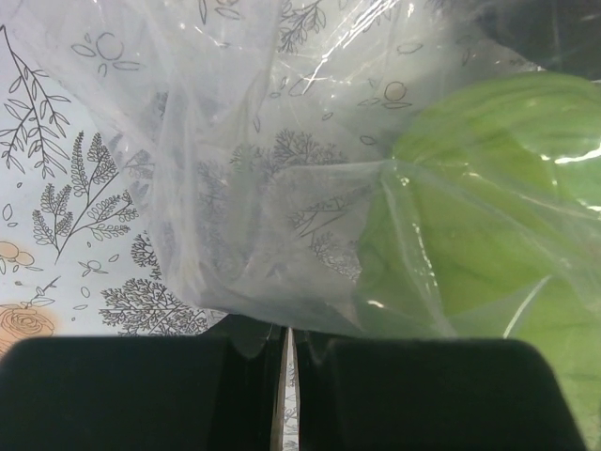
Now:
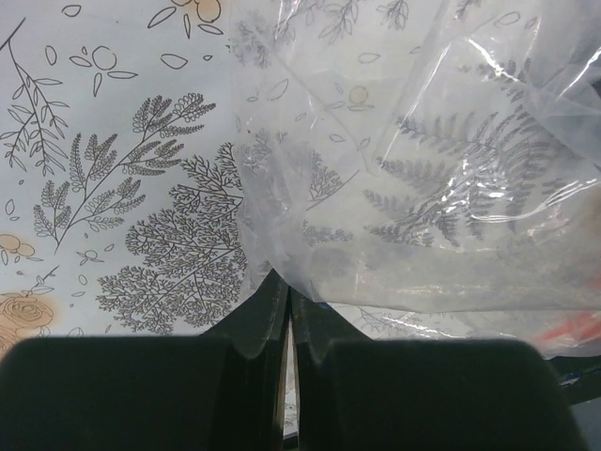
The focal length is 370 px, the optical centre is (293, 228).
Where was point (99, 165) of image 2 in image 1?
[103, 168]
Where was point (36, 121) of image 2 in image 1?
[34, 118]
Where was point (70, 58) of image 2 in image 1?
[72, 47]
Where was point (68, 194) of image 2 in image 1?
[69, 199]
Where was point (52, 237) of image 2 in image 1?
[52, 245]
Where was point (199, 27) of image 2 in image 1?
[216, 11]
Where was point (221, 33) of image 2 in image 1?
[240, 18]
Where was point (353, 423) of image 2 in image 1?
on the gripper
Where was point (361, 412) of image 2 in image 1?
on the gripper
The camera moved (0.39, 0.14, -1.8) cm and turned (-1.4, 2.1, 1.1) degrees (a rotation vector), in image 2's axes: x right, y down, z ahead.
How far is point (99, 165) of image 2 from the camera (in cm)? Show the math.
Match in image 1: (103, 168)
Lens distortion: small
Corrected for the turn = (103, 168) rotated by (1.4, -2.1, -1.1) degrees = (83, 161)
Shift in x = 83 - 99 = -16 px
Pixels from centre = 83 - 293 = -210 px
Depth = (focal length * move right - pixels from centre * move ahead) / shift = (370 * 0.39 - (-210) * (-1.8)) / (-16) = (144.3 - 378) / (-16) = -233.7 / (-16) = 14.6 cm
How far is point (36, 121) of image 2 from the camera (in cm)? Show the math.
Match in image 1: (34, 118)
Lens distortion: small
Corrected for the turn = (34, 118) rotated by (1.4, -2.1, -1.1) degrees = (9, 110)
Shift in x = 9 - 36 = -27 px
Pixels from centre = 9 - 293 = -284 px
Depth = (focal length * move right - pixels from centre * move ahead) / shift = (370 * 0.39 - (-284) * (-1.8)) / (-27) = (144.3 - 511.2) / (-27) = -366.9 / (-27) = 13.6 cm
